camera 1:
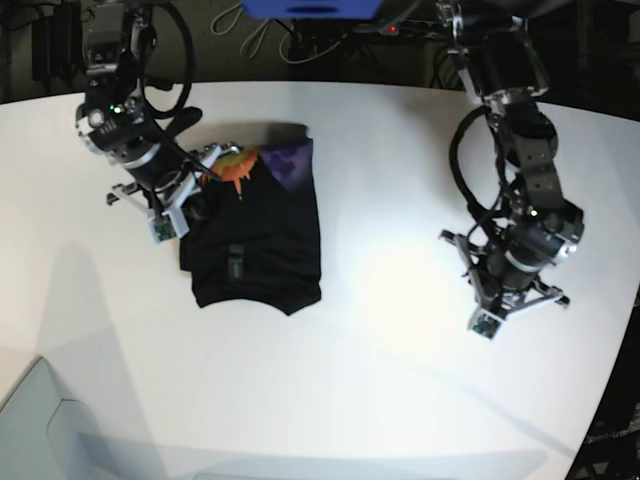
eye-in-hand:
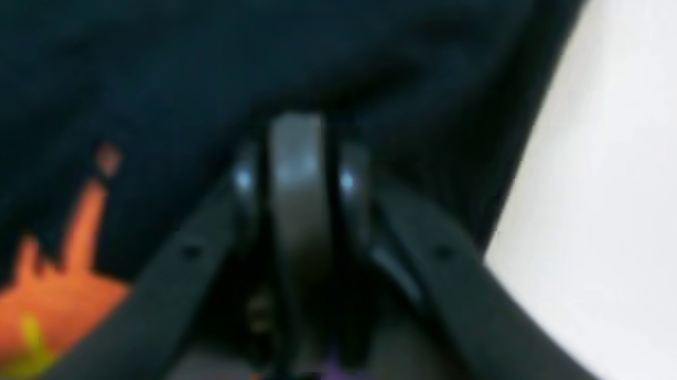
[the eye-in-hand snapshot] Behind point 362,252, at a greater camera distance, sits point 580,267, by 4 inches.
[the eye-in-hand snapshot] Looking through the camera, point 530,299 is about 7 inches away.
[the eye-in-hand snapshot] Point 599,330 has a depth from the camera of 7 inches.
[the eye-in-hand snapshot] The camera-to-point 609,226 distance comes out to 7 inches.
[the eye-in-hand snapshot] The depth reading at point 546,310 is 7 inches.
